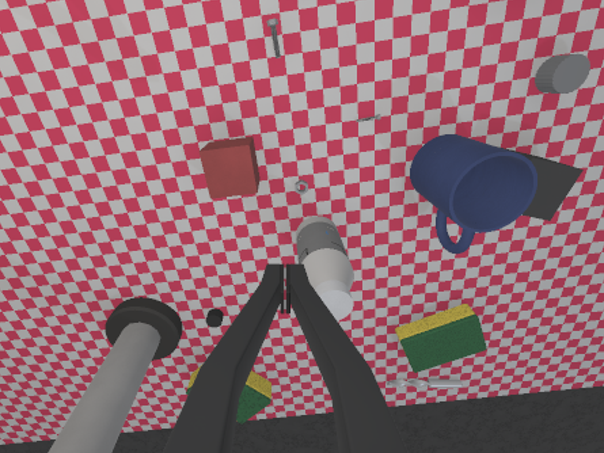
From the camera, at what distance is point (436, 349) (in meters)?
0.397

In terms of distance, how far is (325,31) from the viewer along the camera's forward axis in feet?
0.858

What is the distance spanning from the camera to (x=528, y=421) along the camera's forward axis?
165.6cm

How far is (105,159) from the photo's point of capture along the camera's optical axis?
0.957 feet

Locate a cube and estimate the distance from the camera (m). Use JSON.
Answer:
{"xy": [231, 167], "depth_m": 0.262}

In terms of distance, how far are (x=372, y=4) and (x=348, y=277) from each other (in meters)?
0.225

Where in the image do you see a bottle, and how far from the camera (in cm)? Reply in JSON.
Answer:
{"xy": [326, 263], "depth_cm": 25.5}

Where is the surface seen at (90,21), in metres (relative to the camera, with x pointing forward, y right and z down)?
(0.243, -0.176, -0.170)

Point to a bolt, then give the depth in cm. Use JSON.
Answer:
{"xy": [274, 35], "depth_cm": 25.5}

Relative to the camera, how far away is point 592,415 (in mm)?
1664

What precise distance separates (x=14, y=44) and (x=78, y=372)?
405 mm

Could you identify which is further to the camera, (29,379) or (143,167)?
(29,379)

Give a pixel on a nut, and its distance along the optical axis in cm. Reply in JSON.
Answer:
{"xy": [299, 183], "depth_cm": 31.0}

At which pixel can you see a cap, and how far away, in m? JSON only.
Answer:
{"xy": [215, 318], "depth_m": 0.371}

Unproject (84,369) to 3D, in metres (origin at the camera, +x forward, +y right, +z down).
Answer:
(0.412, -0.307, 0.202)

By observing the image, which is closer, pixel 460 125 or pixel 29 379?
pixel 460 125

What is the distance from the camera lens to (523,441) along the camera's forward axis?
173.6cm

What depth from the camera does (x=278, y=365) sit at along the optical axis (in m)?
0.431

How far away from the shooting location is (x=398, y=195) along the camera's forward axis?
33.1 cm

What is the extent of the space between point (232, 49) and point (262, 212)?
6.05 inches

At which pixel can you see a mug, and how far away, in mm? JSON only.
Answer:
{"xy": [478, 191], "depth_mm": 307}

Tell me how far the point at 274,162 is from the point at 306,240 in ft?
0.278
